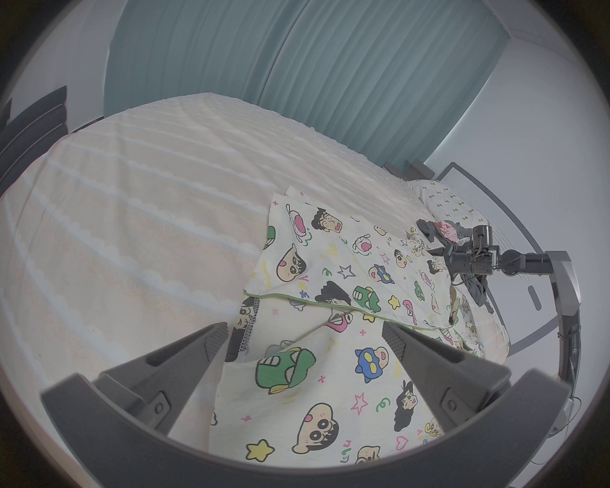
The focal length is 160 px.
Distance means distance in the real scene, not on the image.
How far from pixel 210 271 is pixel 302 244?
129mm

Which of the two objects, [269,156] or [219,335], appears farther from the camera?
[269,156]

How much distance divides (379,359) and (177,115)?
0.769m

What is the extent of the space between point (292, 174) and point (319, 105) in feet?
3.809

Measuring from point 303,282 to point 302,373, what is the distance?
0.309 ft

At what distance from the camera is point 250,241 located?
0.206 metres

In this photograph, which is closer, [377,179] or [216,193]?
[216,193]

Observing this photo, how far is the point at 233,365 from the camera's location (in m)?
0.100

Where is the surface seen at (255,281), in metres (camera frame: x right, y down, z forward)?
(-0.052, 0.040, 0.172)

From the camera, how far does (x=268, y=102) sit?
3.330 feet

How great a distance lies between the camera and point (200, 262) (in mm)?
159

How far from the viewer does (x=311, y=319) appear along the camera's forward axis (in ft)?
0.558

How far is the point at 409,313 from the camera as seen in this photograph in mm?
232

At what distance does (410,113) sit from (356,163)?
103.4cm

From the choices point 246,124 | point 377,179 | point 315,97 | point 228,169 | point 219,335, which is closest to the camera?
point 219,335

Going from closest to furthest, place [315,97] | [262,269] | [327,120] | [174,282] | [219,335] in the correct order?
[219,335], [174,282], [262,269], [315,97], [327,120]

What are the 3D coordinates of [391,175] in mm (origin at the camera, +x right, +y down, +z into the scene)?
(660, -516, 1102)

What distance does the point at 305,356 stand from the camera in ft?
0.390

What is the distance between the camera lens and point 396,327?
7.7cm

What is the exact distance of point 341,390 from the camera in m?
0.126

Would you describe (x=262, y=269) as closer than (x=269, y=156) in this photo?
Yes

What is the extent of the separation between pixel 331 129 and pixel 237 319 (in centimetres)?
152.0

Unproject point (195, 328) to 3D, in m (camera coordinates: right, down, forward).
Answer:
(-0.095, 0.074, 0.119)
